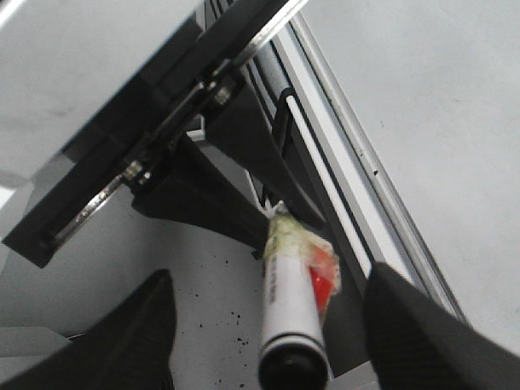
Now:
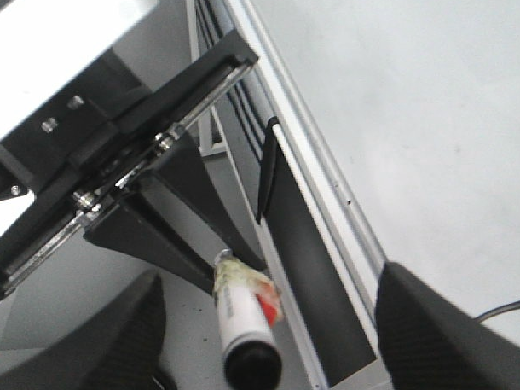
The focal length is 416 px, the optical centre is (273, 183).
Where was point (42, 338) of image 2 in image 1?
[31, 318]
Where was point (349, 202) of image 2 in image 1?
[375, 172]
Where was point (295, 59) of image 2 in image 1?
[319, 17]
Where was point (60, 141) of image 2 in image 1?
moved
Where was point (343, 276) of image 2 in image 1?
[360, 256]
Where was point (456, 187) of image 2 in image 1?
out of view
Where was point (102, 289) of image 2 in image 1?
[95, 270]
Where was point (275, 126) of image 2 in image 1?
[289, 98]
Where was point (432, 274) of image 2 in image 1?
[477, 246]
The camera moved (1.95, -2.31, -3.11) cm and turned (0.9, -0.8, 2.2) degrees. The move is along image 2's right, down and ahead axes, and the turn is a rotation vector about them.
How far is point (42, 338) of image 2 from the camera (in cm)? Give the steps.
In image 1: (31, 318)
Lens distortion: small
Without the rotation = (31, 318) rotated by (-0.9, 0.8, -2.2) degrees = (43, 333)
Disparity in y = 333 - 338 = -5 px, too small to triangulate
Estimated depth ≈ 104.4 cm
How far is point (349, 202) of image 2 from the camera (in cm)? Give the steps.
In image 1: (375, 172)
Lens distortion: small
Without the rotation = (375, 172) rotated by (-0.9, 0.8, -2.2) degrees = (381, 174)
Disparity in x = 381 - 349 = 32 px
Pixels from centre = 381 - 273 = 108 px
Depth = (focal length · move right - pixels from centre · move ahead) / disparity = (416 · 1.95 - 108 · (-3.11)) / 32 = (811.2 - (-335.88)) / 32 = 1147.08 / 32 = 35.8 cm
